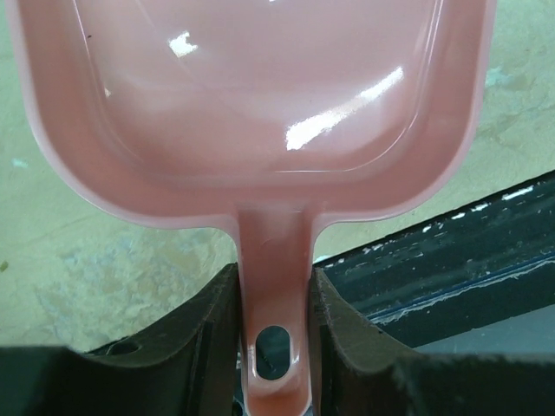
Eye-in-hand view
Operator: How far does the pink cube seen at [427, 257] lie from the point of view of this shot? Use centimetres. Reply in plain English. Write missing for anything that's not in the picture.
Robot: missing
Operator: Give a pixel on the pan, and its distance along the optical axis in centimetres. Write missing for anything that's not in the picture.
Robot: [251, 104], 15.0 cm
